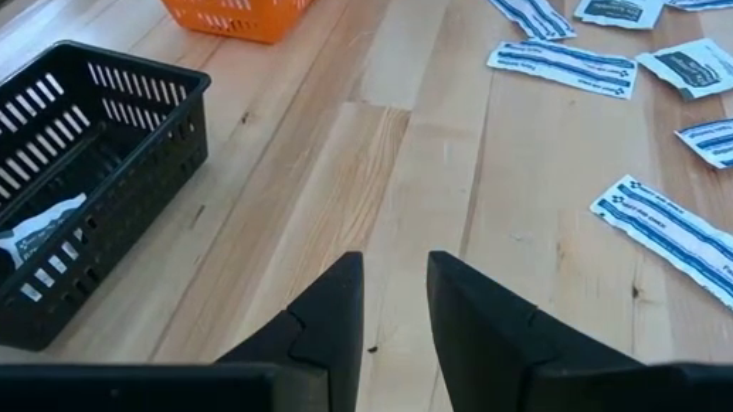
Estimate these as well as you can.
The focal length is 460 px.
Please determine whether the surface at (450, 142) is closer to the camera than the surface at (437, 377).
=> No.
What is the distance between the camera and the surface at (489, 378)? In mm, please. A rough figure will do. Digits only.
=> 71
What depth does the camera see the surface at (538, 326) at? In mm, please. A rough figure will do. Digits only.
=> 70
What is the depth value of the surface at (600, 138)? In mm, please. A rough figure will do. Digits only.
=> 267
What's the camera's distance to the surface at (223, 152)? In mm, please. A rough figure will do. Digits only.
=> 278
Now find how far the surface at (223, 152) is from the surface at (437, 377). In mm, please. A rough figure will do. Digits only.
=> 179
